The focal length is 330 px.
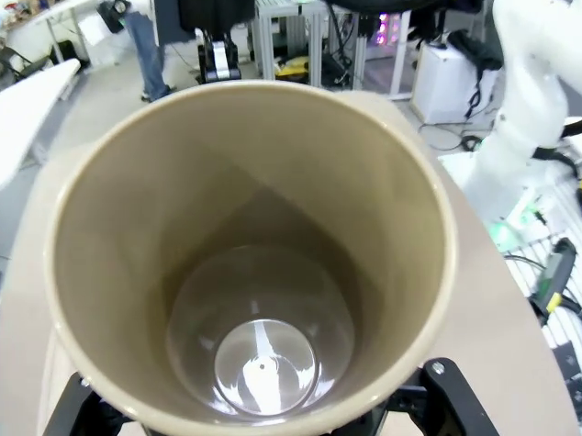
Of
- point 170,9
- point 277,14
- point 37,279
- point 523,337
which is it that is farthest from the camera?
point 277,14

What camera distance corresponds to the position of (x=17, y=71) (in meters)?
2.153

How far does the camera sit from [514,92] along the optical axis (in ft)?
1.287

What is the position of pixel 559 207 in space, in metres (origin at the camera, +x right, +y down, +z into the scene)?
(0.570, -0.025, 0.543)

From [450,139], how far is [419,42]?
36.54 inches

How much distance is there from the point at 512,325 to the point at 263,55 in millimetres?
1876

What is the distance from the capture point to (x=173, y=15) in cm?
22.7

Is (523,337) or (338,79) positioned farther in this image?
(338,79)

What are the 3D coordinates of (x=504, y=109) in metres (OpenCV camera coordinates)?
(0.336, -0.171, 0.430)

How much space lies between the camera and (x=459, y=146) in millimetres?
1831

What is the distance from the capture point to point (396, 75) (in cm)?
207.8

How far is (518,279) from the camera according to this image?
461 millimetres

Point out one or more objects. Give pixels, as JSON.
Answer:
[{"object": "cup", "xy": [253, 273]}]

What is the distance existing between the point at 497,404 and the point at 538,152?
14.85 inches

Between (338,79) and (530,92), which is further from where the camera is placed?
(338,79)

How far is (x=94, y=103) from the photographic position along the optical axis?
2382mm

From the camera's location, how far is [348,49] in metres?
1.847

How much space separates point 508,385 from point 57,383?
0.429 metres
